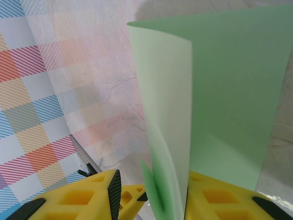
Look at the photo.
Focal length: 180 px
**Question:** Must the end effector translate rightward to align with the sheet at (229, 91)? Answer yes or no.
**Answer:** Yes

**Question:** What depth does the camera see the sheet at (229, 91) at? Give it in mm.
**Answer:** 86

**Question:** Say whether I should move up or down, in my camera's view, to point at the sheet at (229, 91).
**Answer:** up

